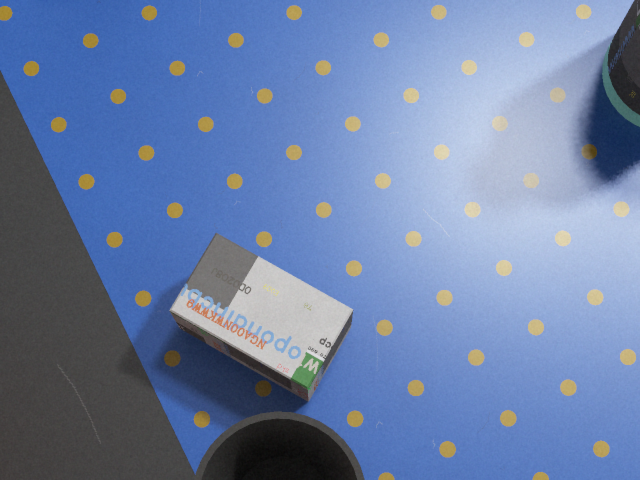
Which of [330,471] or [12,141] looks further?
[12,141]

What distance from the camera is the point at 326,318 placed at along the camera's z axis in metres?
0.67

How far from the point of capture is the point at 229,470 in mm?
677

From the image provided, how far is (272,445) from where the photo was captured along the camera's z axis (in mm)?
686

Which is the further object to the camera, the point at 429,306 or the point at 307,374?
the point at 429,306

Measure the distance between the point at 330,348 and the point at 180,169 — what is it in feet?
0.43

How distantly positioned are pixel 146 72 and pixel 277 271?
140 millimetres

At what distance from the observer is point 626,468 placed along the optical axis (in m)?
0.71

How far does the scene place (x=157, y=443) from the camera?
2.345 ft

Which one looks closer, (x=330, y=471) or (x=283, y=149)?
(x=330, y=471)

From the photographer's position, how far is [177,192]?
739mm

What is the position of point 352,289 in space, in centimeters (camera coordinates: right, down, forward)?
(1.6, 2.4, 72.9)

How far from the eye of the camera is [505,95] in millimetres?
749

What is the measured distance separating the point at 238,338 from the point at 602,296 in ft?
0.60

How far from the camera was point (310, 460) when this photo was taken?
700 millimetres

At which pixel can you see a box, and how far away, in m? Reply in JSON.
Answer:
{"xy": [262, 316], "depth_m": 0.671}

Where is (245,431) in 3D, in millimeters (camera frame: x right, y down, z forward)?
(-32, 81, 648)

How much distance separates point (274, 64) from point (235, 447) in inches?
7.87
